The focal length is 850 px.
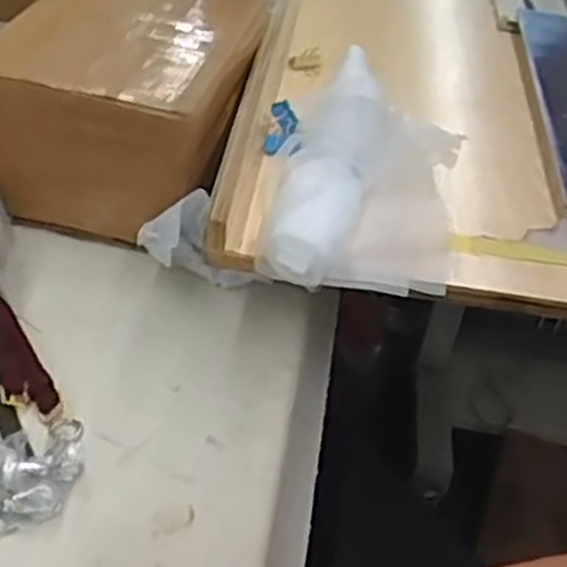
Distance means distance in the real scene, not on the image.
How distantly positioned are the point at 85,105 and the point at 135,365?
222 millimetres

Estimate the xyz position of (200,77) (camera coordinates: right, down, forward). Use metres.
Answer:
(-0.082, -0.202, 0.827)

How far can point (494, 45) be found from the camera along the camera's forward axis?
1.077 m

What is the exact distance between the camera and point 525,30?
1.086 m

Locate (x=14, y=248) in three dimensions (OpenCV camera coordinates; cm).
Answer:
(-23.6, -3.1, 74.5)

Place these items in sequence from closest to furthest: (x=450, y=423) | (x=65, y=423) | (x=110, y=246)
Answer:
1. (x=65, y=423)
2. (x=110, y=246)
3. (x=450, y=423)

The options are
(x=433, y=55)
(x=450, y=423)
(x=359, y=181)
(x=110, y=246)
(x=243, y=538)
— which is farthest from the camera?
(x=450, y=423)

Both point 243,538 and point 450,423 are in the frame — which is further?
point 450,423

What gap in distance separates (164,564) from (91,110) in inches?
14.63

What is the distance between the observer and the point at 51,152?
74.8cm

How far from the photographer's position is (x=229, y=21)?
35.22 inches

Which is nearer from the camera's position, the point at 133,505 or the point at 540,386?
the point at 133,505

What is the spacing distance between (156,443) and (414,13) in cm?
76.1

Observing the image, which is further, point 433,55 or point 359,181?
point 433,55

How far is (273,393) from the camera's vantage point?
680mm

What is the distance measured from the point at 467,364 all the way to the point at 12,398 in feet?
3.536

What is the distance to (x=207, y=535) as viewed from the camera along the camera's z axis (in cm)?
56.5

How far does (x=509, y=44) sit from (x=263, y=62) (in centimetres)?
37.6

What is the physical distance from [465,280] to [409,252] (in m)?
0.049

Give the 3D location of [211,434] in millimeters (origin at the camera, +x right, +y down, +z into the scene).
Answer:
(-53, 111, 626)

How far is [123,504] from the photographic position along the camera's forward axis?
0.582 m

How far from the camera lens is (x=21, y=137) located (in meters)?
0.743

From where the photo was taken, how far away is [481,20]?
114.4 centimetres
